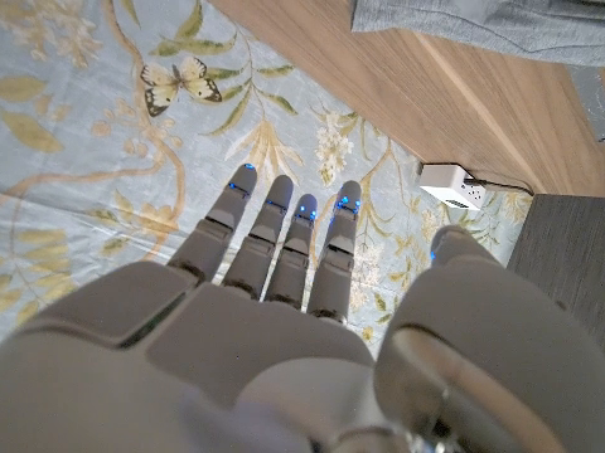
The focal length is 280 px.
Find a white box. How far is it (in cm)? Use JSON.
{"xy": [450, 189], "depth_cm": 53.5}
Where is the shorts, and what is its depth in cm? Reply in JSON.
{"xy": [528, 25], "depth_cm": 20.9}
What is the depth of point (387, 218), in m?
0.546
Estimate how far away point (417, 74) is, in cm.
32.4
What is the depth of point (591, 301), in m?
1.283
